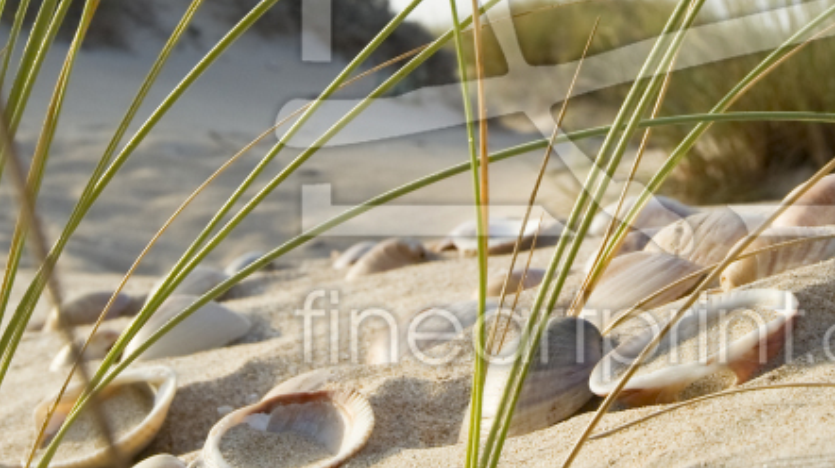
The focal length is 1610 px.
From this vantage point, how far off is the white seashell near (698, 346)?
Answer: 367 millimeters
